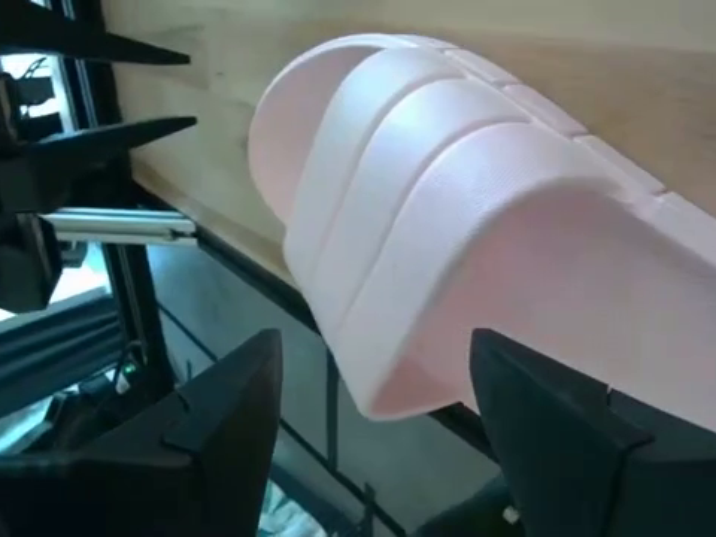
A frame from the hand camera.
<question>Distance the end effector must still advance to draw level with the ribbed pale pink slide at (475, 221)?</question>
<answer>Still 1.7 centimetres.</answer>
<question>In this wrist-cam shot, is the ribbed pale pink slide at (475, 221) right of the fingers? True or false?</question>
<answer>true</answer>
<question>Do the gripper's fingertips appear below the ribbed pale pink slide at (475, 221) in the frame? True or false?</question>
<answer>True.</answer>
